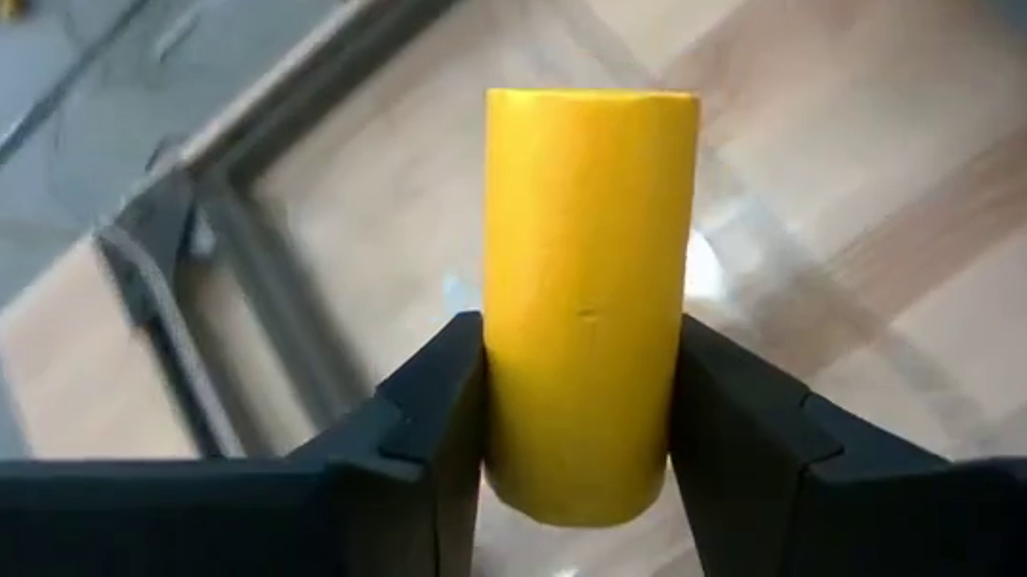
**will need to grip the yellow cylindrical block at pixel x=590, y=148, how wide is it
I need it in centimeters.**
About 2.7 cm.

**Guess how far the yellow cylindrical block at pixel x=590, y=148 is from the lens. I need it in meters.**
About 0.075 m.

